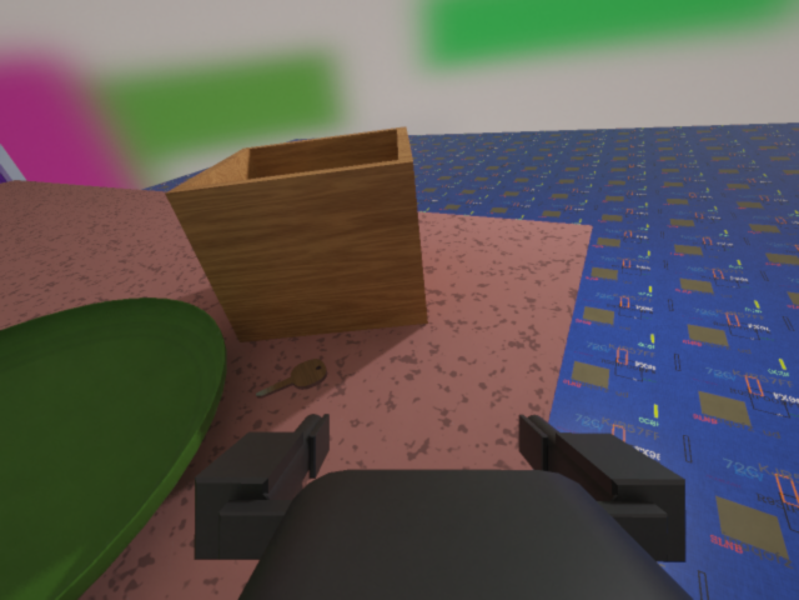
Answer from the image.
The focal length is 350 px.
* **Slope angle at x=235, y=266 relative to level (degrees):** 90
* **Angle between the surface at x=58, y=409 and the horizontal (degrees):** 0
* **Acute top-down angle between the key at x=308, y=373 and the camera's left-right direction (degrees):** 26
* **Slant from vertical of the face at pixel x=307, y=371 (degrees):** 90
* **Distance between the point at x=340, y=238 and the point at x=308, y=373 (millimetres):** 94
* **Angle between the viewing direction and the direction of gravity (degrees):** 56
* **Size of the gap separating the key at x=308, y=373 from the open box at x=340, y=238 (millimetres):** 31
